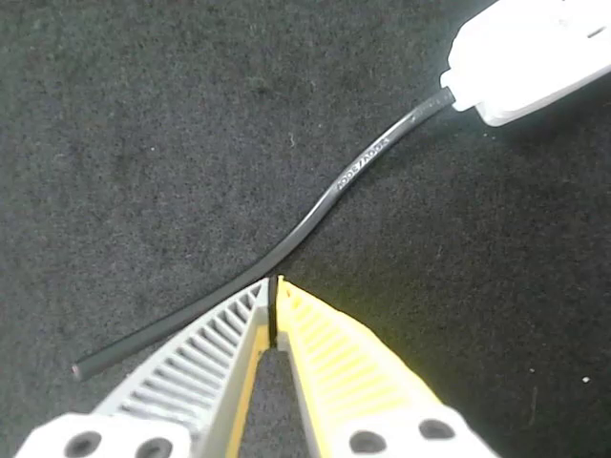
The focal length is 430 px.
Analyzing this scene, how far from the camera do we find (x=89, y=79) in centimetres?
14.7

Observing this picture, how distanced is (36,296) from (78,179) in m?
0.041

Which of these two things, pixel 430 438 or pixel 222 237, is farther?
pixel 222 237

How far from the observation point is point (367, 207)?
0.134 metres

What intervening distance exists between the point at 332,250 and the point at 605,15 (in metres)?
0.094

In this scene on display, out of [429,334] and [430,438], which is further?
[429,334]

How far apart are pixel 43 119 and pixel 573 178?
17.0 centimetres

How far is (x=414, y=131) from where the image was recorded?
0.442 ft

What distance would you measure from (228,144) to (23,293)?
0.275 feet

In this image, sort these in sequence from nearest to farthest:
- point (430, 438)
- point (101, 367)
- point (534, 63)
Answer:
point (430, 438) → point (534, 63) → point (101, 367)

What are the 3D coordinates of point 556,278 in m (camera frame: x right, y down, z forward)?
(0.076, 0.016, 0.127)

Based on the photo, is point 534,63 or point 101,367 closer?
point 534,63

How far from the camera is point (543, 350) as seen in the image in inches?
4.97

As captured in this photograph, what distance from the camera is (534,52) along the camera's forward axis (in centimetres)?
11.2

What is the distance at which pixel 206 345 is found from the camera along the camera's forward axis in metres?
0.097

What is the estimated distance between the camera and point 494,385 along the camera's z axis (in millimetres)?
127

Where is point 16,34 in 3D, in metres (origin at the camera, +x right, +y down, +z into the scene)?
(-0.097, -0.066, 0.151)

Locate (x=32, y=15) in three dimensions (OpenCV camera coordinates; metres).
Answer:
(-0.091, -0.073, 0.151)

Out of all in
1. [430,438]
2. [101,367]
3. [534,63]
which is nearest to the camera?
[430,438]

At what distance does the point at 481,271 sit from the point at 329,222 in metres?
0.047

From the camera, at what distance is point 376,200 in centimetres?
13.4

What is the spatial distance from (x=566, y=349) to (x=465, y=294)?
0.105 ft

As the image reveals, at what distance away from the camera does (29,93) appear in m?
0.149
